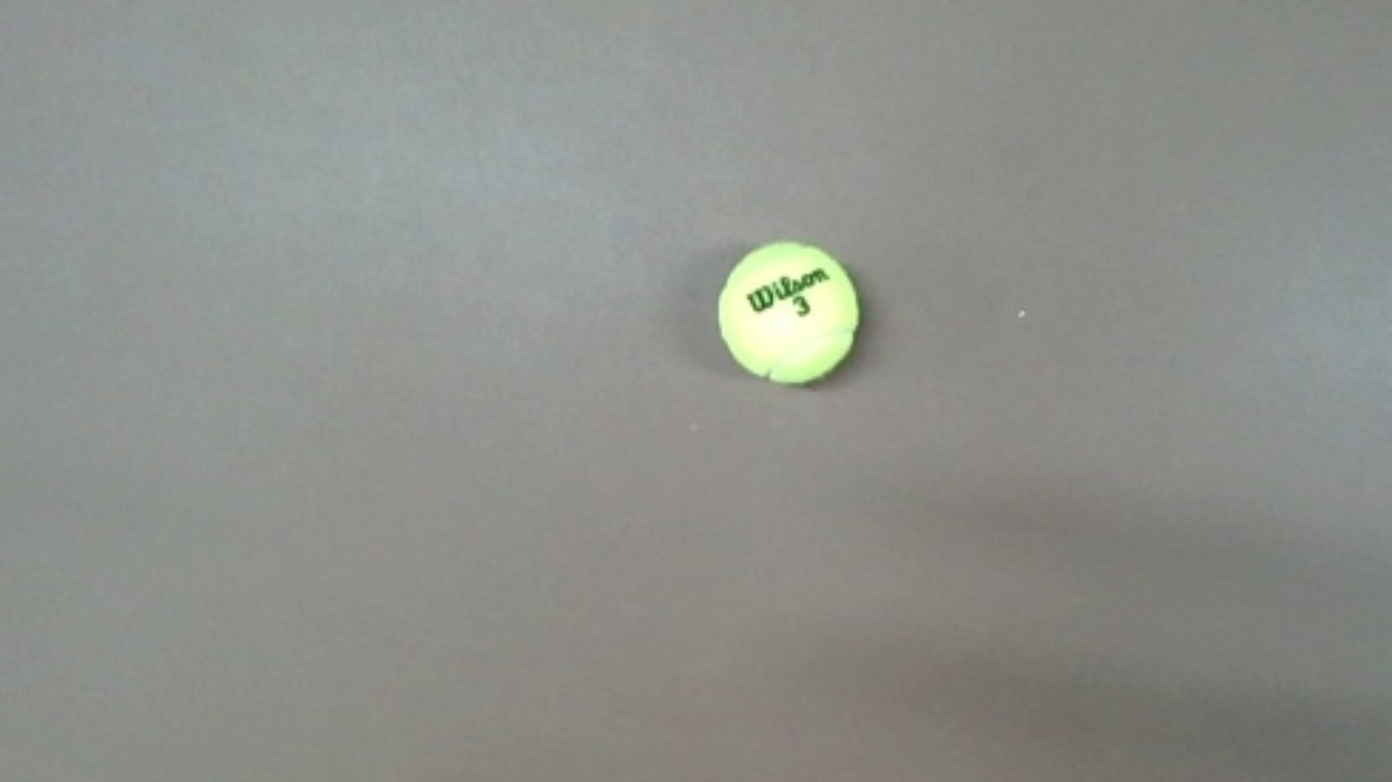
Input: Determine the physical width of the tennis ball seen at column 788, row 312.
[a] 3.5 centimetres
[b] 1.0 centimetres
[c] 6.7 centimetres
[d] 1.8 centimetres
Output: c
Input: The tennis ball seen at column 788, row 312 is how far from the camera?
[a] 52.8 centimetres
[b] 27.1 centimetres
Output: a
